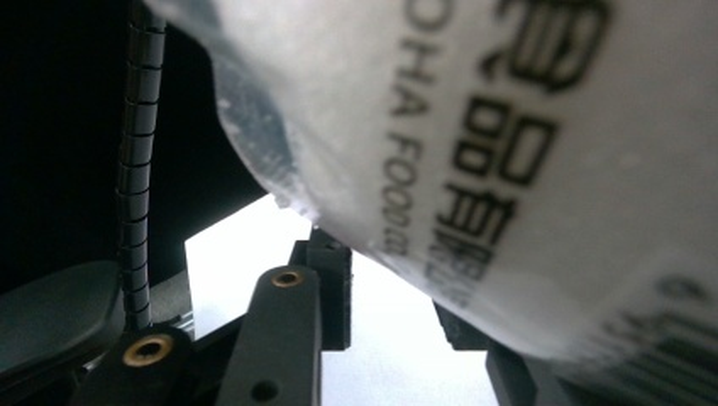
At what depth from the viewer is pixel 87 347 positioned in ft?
0.719

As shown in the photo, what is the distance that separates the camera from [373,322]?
25.5 cm

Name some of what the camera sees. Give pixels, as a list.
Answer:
- bag (474, 127)

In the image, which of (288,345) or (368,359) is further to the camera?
(368,359)

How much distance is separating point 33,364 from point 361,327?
192 millimetres

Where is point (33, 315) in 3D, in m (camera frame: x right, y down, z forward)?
(-0.208, 0.073, 0.234)

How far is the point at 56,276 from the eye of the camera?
0.268 metres

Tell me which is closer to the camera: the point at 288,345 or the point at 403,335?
the point at 288,345

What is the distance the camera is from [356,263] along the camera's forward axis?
30.0 centimetres

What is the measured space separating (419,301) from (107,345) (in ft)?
0.660

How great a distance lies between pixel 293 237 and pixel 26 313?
19.4 cm

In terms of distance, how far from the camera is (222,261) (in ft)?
1.192

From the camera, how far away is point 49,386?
235 mm

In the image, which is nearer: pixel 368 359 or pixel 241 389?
pixel 241 389

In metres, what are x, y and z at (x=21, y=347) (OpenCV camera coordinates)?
(-0.196, 0.084, 0.213)

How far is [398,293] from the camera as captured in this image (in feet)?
0.870

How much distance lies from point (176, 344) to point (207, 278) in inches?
12.31

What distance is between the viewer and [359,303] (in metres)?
0.270
